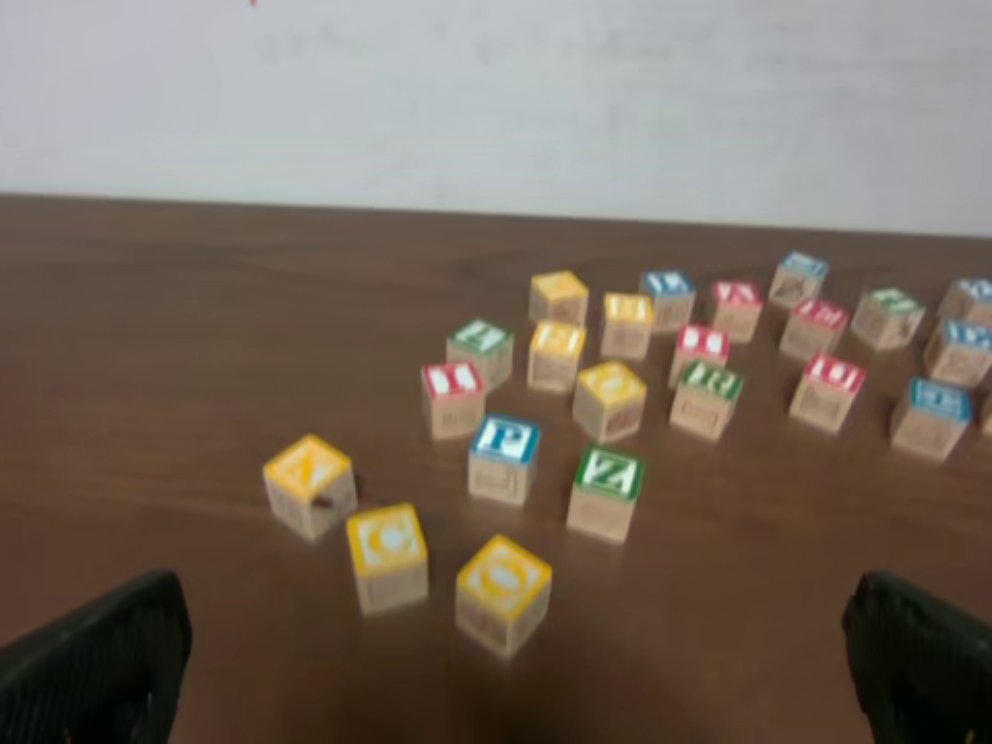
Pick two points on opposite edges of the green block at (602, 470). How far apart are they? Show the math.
Physical span ≈ 2.9 cm
Opposite edges: (581, 463), (640, 483)
Span in the image = √((640 - 581)² + (483 - 463)²) = 62 px
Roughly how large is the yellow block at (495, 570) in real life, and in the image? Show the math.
Physical span ≈ 3.0 cm
Opposite edges: (473, 555), (535, 597)
Span in the image = √((535 - 473)² + (597 - 555)²) = 75 px
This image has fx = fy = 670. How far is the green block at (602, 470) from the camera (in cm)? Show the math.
Distance from the camera = focal length · physical span / span in the image = 670 · 2.9 / 62 = 31.3 cm
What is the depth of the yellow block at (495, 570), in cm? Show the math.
Distance from the camera = focal length · physical span / span in the image = 670 · 3.0 / 75 = 26.8 cm
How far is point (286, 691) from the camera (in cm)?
26.0
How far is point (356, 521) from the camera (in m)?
0.288
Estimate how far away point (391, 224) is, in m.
0.578
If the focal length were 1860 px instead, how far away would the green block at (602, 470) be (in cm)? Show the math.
Distance from the camera = focal length · physical span / span in the image = 1860 · 2.9 / 62 = 87.0 cm
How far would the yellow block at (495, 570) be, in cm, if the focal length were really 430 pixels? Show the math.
Distance from the camera = focal length · physical span / span in the image = 430 · 3.0 / 75 = 17.2 cm
